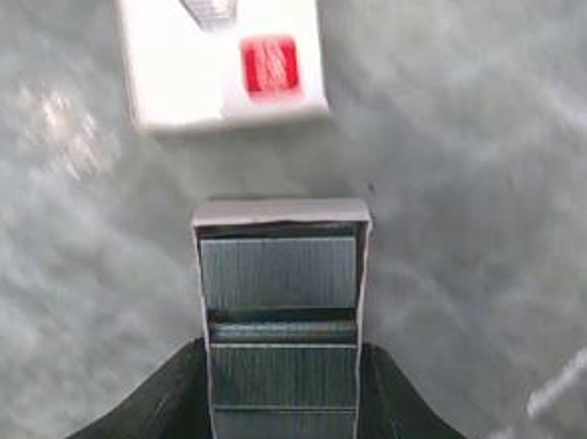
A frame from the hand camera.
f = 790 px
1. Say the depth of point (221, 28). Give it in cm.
12.2 centimeters.
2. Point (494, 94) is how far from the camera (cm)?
13.9 centimeters.
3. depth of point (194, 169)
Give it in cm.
14.3 centimeters.
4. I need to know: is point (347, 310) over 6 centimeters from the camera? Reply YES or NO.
YES.
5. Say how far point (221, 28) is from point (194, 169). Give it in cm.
3.0 centimeters.
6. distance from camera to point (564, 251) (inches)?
5.7 inches.
